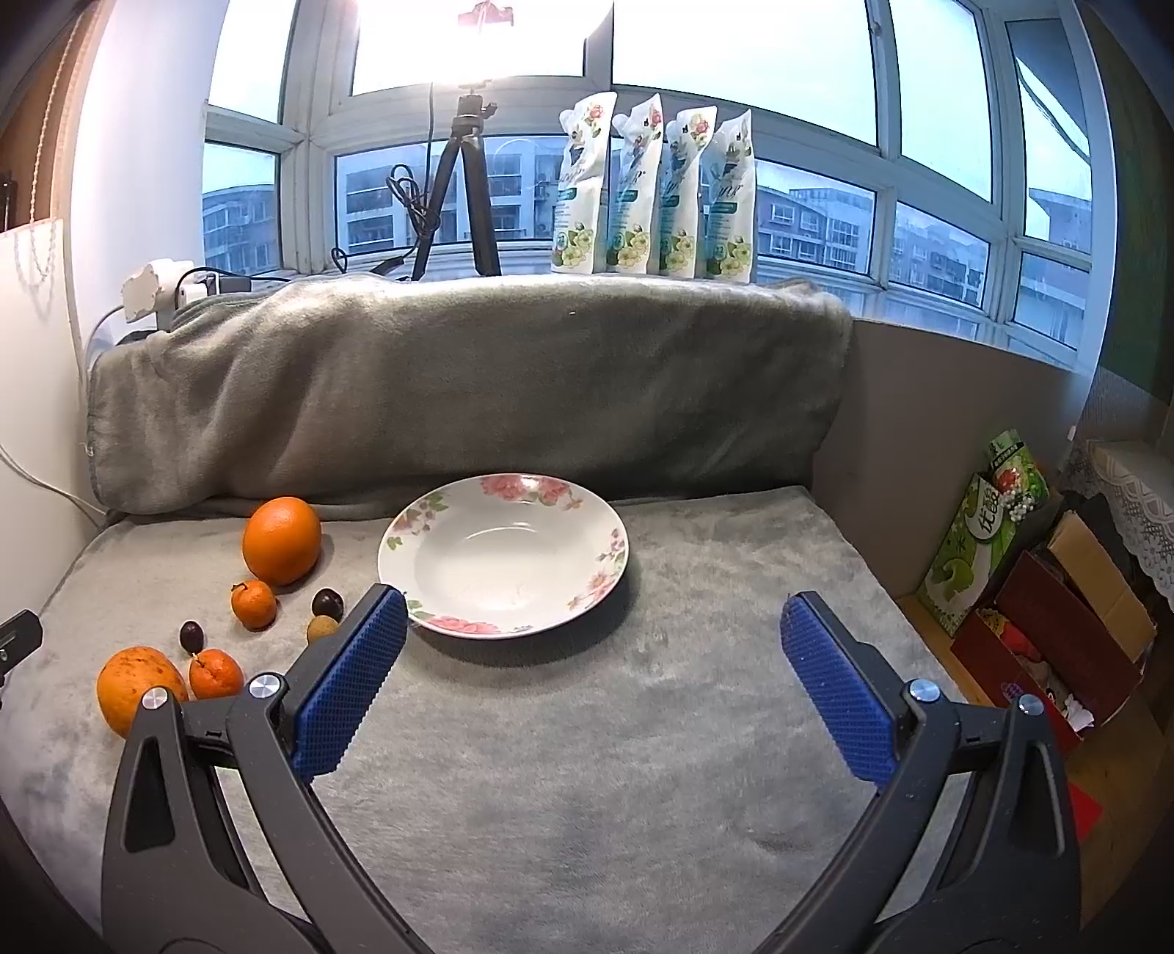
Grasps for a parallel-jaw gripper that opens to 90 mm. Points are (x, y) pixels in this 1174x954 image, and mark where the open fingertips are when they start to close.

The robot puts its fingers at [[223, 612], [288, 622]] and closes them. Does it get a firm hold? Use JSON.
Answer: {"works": true}

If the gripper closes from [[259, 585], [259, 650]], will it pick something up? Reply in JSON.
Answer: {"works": false, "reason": "blocked"}

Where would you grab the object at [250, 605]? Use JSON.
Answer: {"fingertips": [[230, 611], [281, 620]]}

